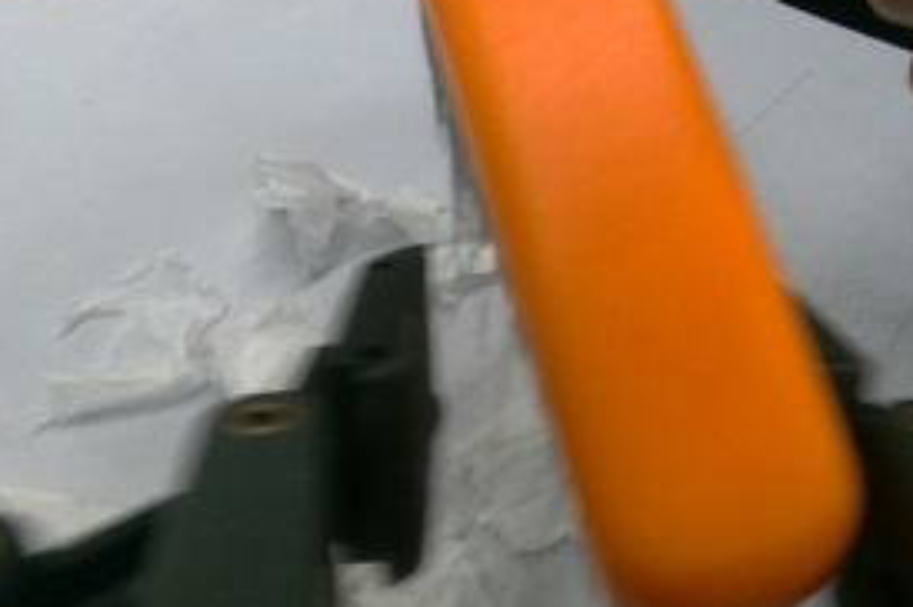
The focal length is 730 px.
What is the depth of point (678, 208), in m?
0.075
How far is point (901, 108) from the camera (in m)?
0.330
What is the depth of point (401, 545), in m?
0.090
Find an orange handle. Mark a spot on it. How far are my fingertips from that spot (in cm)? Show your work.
Where the fingertips would meet: at (545, 345), depth ≈ 10.8 cm
Orange handle: at (701, 431), depth ≈ 7.0 cm
Forward = object depth − fingertip depth = 7.0 − 10.8 = -3.8 cm
Right of the fingertips ≈ 1.3 cm
Down from the fingertips ≈ 1.0 cm
Distance = √(forward² + right² + down²) = √((-3.8)² + 1.3² + 1.0²) = 4.1 cm
